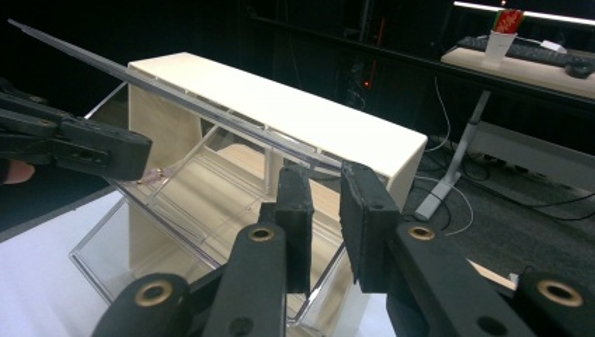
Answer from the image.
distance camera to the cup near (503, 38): 98 cm
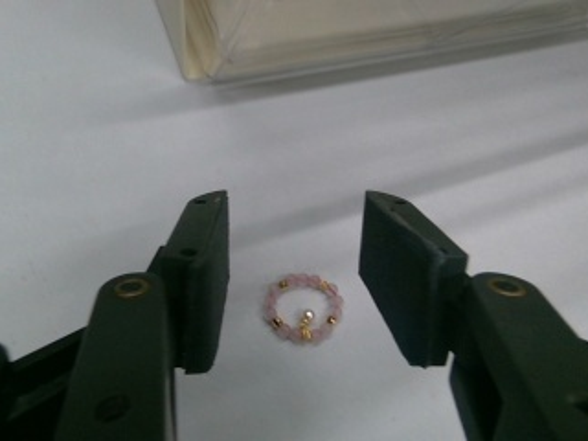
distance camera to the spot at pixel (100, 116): 16 cm
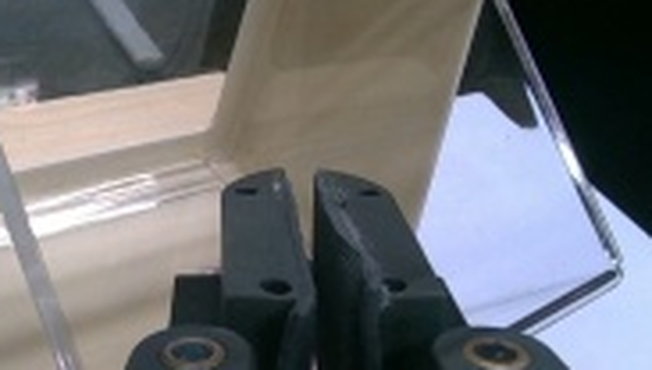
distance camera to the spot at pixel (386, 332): 8 cm
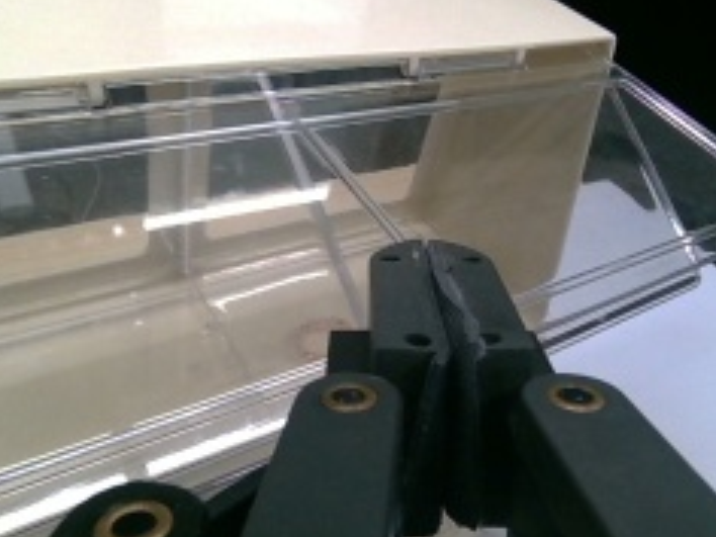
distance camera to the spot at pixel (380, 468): 6 cm
